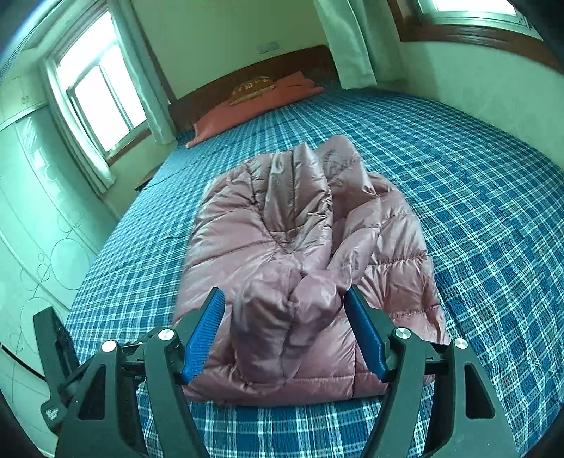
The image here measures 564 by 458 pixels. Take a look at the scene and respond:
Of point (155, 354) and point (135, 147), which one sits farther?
point (135, 147)

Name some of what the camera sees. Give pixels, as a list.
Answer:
- plaid bedspread (475, 197)
- jacket (302, 268)

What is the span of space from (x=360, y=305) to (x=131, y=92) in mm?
2575

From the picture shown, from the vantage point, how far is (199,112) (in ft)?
5.18

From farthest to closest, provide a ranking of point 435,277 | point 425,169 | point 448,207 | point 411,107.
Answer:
point 411,107, point 425,169, point 448,207, point 435,277

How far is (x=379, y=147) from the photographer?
44.0cm

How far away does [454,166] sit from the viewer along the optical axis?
0.30 metres

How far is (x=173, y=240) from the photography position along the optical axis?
46.9cm

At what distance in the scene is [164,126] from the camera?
1471 mm

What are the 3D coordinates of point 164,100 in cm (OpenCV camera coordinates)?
(-106.3, -121.9, 142.9)

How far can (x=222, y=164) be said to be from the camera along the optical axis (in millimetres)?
740

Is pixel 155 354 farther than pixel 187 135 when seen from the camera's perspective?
No

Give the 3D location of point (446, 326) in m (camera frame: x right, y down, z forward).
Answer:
(0.164, 0.090, 0.163)

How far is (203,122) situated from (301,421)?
1.82m

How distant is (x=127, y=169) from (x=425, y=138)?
2486mm

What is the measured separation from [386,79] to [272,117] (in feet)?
2.06

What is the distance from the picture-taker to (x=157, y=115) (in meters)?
1.40

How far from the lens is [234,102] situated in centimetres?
129.4
